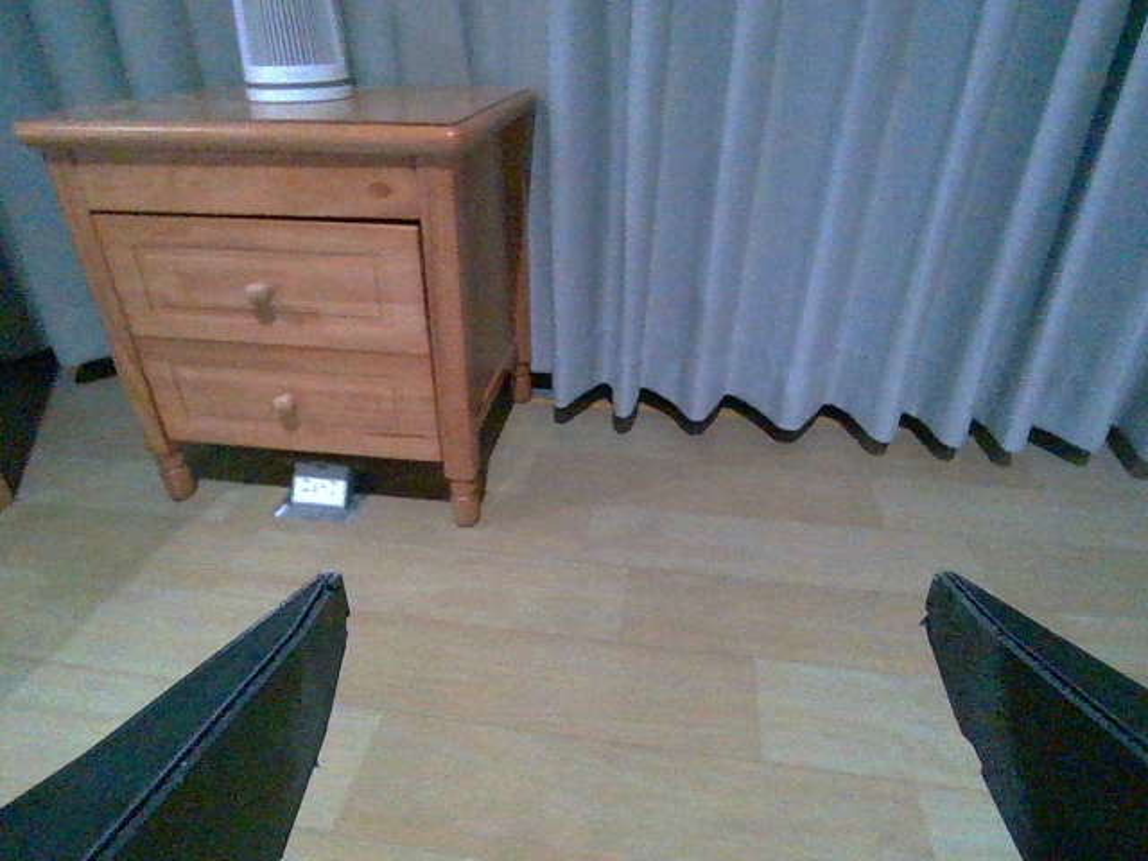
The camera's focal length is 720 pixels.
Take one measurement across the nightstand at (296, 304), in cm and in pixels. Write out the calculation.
Actual size ≈ 54.9 cm
Opposite edges: (97, 302), (525, 307)
Size in the image = √((525 - 97)² + (307 - 302)²) = 428 px
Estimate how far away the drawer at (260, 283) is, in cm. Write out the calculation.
Actual size ≈ 14.5 cm
Opposite edges: (258, 344), (263, 218)
Size in the image = √((263 - 258)² + (344 - 218)²) = 126 px
Distance from the camera = focal length × actual size / size in the image = 720 × 14.5 / 126 = 82.9 cm
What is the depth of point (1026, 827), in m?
0.083
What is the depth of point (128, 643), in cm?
79.1
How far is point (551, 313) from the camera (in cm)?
111.5
